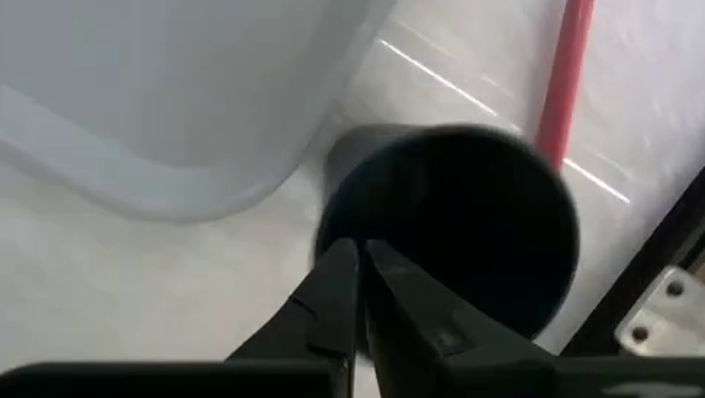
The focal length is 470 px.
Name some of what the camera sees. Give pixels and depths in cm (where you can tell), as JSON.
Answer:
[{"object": "pink-handled metal fork", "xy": [567, 54], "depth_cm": 21.2}, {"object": "small black cylindrical cup", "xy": [451, 222]}]

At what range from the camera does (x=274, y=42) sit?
0.201 m

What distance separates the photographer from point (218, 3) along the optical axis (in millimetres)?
195

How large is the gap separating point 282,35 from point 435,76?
71 mm

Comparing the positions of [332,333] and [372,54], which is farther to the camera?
[372,54]

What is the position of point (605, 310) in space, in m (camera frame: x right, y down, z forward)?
(0.129, 0.057, 0.250)

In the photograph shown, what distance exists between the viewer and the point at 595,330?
0.250 metres

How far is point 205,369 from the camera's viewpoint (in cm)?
3.6

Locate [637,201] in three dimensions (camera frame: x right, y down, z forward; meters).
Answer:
(0.140, 0.001, 0.240)

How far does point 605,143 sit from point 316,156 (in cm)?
13.7

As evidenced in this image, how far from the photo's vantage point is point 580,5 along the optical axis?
207 mm

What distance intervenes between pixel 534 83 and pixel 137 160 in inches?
7.29

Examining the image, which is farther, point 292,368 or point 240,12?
point 240,12

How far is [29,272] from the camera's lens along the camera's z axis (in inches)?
8.85

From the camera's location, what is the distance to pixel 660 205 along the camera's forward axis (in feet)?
0.794

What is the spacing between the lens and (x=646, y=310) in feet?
0.798

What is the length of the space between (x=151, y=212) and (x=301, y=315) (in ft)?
0.566

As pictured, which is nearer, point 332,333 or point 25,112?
point 332,333
